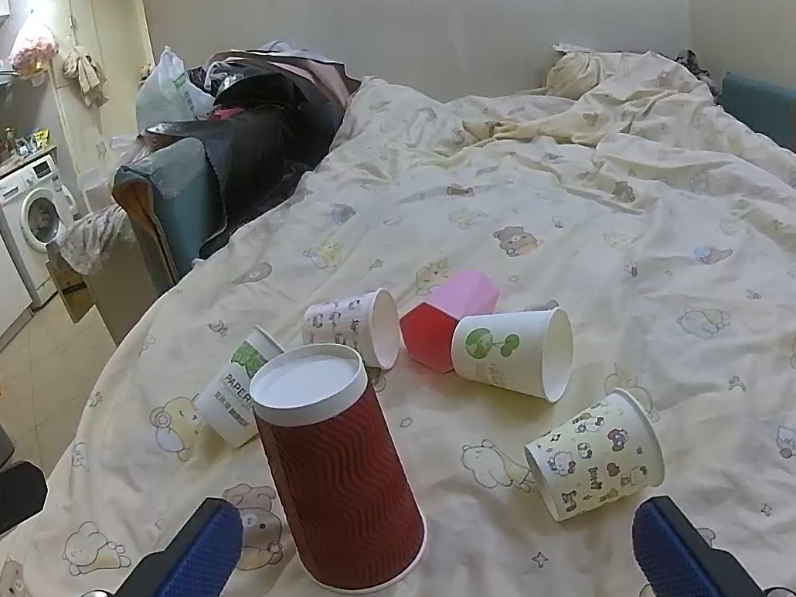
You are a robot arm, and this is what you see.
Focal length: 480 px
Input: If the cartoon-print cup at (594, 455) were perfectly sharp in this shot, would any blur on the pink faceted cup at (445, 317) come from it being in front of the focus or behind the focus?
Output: behind the focus
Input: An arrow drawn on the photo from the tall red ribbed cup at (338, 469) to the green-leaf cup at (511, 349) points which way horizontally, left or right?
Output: right
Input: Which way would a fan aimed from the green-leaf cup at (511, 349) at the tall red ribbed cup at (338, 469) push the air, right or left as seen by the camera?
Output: left
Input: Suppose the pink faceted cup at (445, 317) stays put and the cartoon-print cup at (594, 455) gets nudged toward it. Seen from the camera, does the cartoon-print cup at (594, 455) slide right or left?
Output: left
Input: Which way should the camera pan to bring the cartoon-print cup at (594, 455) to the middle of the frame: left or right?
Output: right
